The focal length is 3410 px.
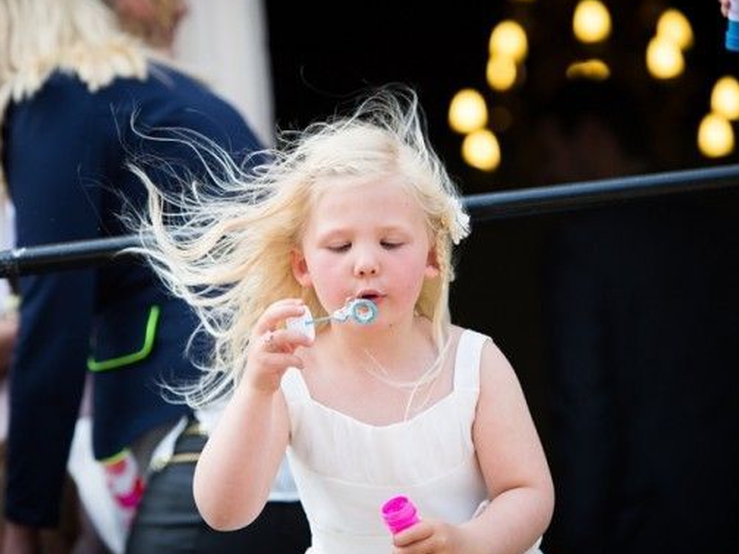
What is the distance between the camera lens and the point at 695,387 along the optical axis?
9.19 metres

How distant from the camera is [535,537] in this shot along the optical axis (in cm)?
471

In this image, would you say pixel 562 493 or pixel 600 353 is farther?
pixel 562 493

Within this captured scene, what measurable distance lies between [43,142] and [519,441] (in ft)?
7.43

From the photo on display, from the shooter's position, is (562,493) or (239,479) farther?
(562,493)

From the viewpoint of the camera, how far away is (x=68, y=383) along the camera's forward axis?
6.93m

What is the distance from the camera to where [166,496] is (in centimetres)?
617

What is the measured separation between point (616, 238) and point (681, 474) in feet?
2.54

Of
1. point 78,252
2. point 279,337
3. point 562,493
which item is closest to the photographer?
point 279,337

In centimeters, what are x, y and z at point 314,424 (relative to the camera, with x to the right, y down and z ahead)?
(-8, 21, 483)

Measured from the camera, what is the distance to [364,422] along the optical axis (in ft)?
15.8

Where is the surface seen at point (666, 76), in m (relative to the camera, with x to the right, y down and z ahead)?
(1.40, -0.94, 16.08)

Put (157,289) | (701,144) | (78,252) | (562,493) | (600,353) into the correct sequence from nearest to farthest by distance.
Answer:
(78,252) < (157,289) < (600,353) < (562,493) < (701,144)

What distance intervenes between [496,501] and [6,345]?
12.9 ft

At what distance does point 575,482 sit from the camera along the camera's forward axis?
10.2 meters

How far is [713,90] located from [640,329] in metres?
7.60

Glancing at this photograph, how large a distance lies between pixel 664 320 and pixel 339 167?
412 centimetres

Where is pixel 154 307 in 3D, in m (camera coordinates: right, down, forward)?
(-0.42, 0.06, 6.64)

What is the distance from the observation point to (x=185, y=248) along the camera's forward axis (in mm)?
5460

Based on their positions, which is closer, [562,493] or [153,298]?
[153,298]

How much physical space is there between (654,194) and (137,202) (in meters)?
1.56

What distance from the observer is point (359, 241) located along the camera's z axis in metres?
4.76

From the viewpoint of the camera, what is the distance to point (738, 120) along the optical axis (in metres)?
17.1
